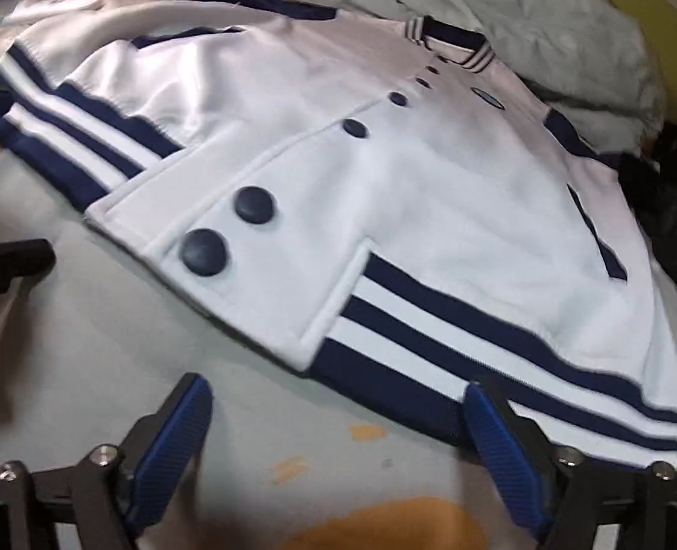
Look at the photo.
I want to know how far the grey sheet seen at (218,336) is from the camera. Approx. 11.1 centimeters
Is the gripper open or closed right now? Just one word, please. Open
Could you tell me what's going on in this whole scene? A white varsity-style jacket with dark navy trim is spread out on a pale grey sheet that has some orange markings. Two gripper fingers with blue ridged pads reach in from the bottom of the view. Rumpled grey fabric lies behind the jacket.
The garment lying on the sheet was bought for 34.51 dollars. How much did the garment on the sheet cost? 34.51 dollars
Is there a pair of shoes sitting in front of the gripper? No, there are no shoes in front of the gripper.
